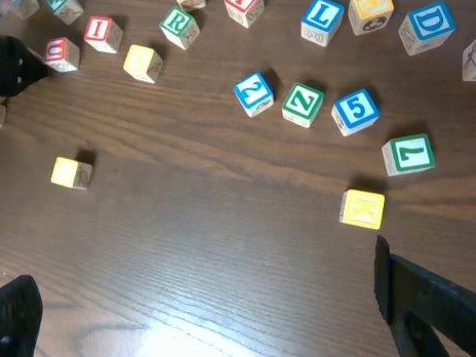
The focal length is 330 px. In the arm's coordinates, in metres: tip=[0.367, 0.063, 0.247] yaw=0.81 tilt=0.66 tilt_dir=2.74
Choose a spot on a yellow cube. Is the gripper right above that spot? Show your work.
Yellow cube: pixel (362, 203)
Where the gripper would land: (265, 249)
Offset right in the picture ≈ 0.088 m
Offset up in the picture ≈ 0.042 m
Picture right, in the arm's axes = (cos(yaw), sin(yaw)) = (cos(0.81), sin(0.81)) = (0.689, 0.724)
Picture up, in the arm's axes = (-sin(yaw), cos(yaw)) = (-0.724, 0.689)
Move = offset right * picture right + offset up * picture up = 0.088 * (0.689, 0.724) + 0.042 * (-0.724, 0.689) = (0.030, 0.093) m
Target = tip + move = (0.367, 0.063) + (0.030, 0.093) = (0.397, 0.156) m
Length of the move = sqrt(0.030^2 + 0.093^2) = 0.098 m
Lined up (within 0.02 m)? 0.098 >= 0.02, so no
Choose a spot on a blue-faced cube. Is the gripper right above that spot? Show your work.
Blue-faced cube: pixel (321, 20)
Where the gripper would land: (265, 249)
Offset right in the picture ≈ 0.065 m
Offset up in the picture ≈ 0.221 m
Picture right, in the arm's axes = (cos(yaw), sin(yaw)) = (cos(0.81), sin(0.81)) = (0.689, 0.724)
Picture up, in the arm's axes = (-sin(yaw), cos(yaw)) = (-0.724, 0.689)
Move = offset right * picture right + offset up * picture up = 0.065 * (0.689, 0.724) + 0.221 * (-0.724, 0.689) = (-0.115, 0.199) m
Target = tip + move = (0.367, 0.063) + (-0.115, 0.199) = (0.252, 0.262) m
Length of the move = sqrt((-0.115)^2 + 0.199^2) = 0.230 m
Lined up (within 0.02 m)? 0.230 >= 0.02, so no
